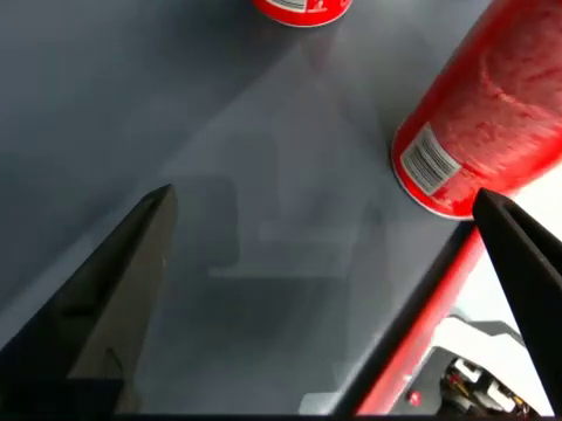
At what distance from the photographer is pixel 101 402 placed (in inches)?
2.46

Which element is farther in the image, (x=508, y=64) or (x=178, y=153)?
(x=178, y=153)

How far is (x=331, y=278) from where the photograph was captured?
0.18 metres

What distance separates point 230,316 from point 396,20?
20.3 cm

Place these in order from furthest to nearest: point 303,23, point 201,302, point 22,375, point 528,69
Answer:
point 303,23 → point 201,302 → point 528,69 → point 22,375

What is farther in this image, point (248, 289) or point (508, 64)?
point (248, 289)

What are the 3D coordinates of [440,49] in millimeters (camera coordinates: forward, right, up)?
(232, 98, 98)

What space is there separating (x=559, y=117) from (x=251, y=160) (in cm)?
13.1

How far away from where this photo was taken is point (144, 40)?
223mm

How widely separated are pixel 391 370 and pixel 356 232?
65 millimetres

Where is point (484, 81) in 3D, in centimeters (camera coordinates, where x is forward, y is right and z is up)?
(12.5, 6.8, 4.3)

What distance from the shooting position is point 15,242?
17.8cm

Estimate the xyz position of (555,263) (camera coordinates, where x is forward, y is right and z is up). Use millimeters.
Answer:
(91, 68, -13)

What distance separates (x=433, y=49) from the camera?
23.1 cm

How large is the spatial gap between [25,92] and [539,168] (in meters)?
0.24

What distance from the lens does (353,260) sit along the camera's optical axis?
0.594ft

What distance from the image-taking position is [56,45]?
21.9cm

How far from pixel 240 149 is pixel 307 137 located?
3.6 cm

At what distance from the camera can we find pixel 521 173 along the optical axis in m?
0.14

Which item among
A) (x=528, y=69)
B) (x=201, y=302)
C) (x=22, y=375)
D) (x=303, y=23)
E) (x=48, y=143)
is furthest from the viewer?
(x=303, y=23)

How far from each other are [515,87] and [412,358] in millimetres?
122

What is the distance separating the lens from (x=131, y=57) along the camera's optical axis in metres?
0.22

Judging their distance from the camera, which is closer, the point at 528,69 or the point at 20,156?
the point at 528,69
